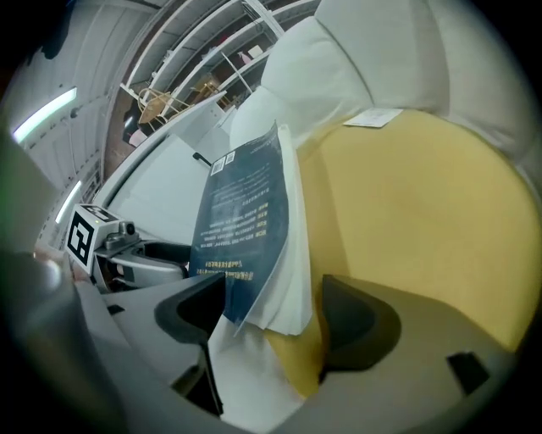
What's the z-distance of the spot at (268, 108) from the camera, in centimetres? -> 21.2cm
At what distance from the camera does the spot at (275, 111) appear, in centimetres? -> 20.7cm
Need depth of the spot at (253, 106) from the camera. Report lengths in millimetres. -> 227mm
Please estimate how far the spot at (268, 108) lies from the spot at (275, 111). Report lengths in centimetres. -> 2.1cm
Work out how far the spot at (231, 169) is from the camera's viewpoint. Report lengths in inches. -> 7.9in
